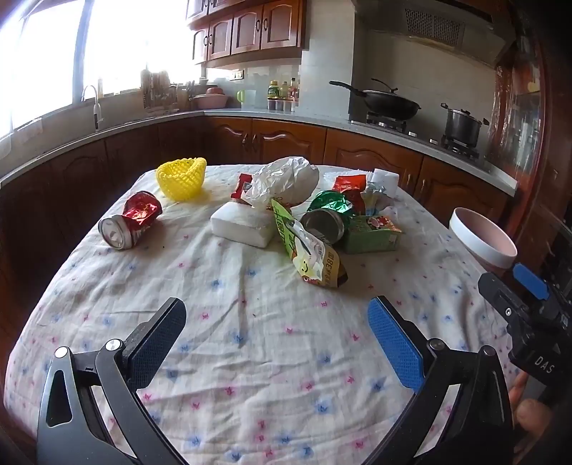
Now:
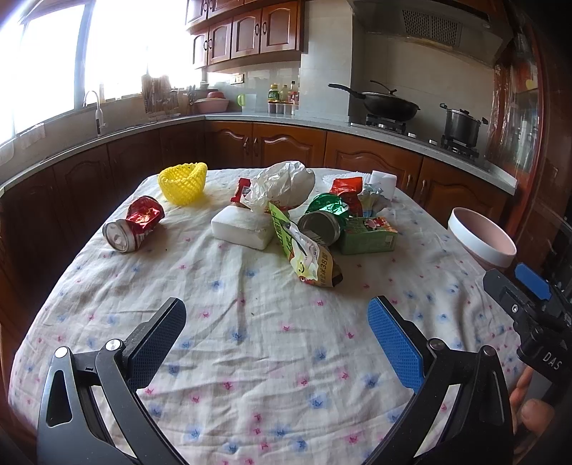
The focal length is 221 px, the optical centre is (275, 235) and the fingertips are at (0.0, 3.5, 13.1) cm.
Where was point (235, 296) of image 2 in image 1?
[236, 296]
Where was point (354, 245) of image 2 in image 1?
[358, 244]
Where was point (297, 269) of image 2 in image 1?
[300, 268]
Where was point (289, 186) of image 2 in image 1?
[292, 182]
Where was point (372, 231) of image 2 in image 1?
[376, 230]
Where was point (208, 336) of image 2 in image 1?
[208, 339]
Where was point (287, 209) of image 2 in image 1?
[290, 206]
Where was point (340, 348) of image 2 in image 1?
[345, 351]
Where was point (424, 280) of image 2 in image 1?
[428, 281]
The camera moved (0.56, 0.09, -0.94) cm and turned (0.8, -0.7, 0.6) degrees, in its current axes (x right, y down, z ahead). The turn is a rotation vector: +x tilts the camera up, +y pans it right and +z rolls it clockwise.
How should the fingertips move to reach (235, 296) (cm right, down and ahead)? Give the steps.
Match in image 1: (236, 296)
Lens distortion: small
With the camera's turn undone = (236, 296) rotated by (-0.8, 0.7, -0.6) degrees = (239, 300)
Shift in x = 239 − 235 = 4 px, too small to triangulate
Depth by eye ≈ 21.4 cm
Right of the camera ≈ -4.0 cm
Down from the camera ≈ 6.1 cm
Offset = (right, down, depth) − fingertips = (-4.0, 6.1, 21.4) − (0.0, 3.5, 13.1) = (-4.0, 2.6, 8.3) cm
Between the fingers? no
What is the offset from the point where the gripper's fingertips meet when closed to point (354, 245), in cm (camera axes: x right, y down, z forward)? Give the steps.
Match in image 1: (358, 244)
Lens distortion: small
With the camera's turn undone = (358, 244) rotated by (-0.8, 0.7, -0.6) degrees = (361, 246)
Shift in x = 361 − 354 = 7 px, too small to triangulate
Depth by eye ≈ 27.2 cm
Right of the camera ≈ 10.2 cm
Down from the camera ≈ 1.4 cm
Offset = (right, down, depth) − fingertips = (10.2, 1.4, 27.2) − (0.0, 3.5, 13.1) = (10.2, -2.1, 14.1) cm
Between the fingers? no
